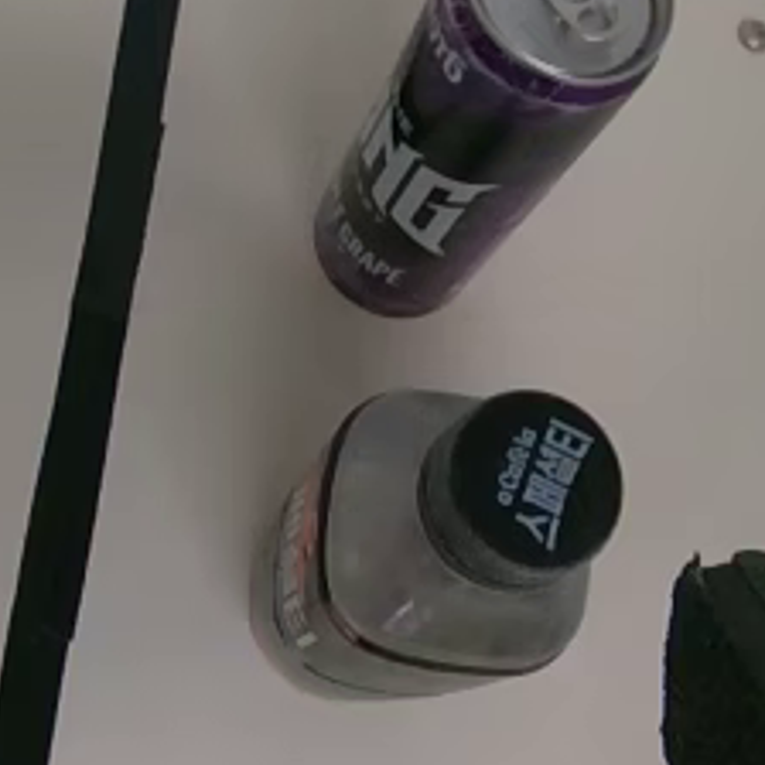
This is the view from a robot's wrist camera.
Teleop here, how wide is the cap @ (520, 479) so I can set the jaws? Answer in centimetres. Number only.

4.2

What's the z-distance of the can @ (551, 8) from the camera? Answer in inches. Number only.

12.6

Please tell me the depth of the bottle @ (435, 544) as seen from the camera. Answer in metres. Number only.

0.285

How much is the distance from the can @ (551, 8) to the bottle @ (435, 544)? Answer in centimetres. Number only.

13.6

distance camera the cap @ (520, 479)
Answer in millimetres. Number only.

274

